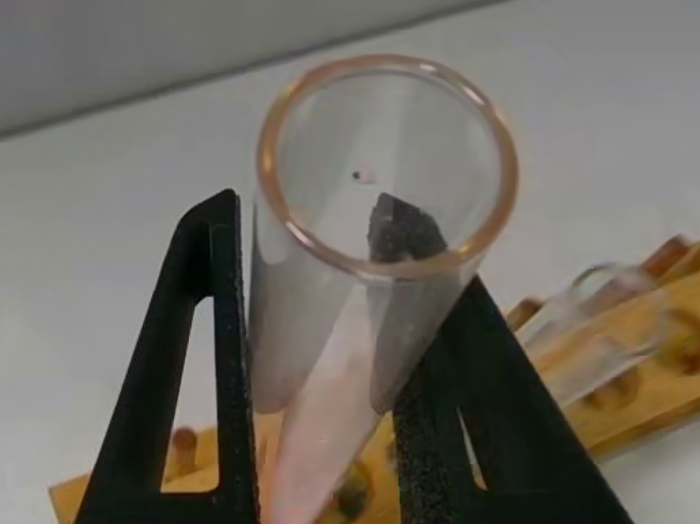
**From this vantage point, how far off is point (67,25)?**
33 centimeters

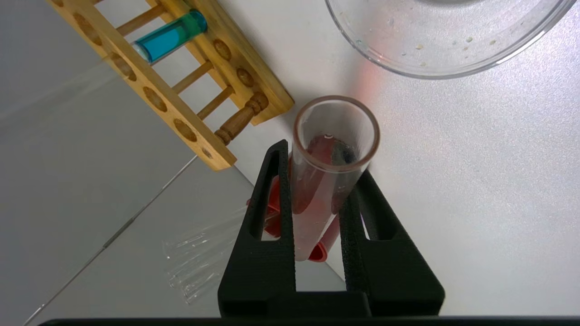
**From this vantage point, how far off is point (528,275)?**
25 centimeters

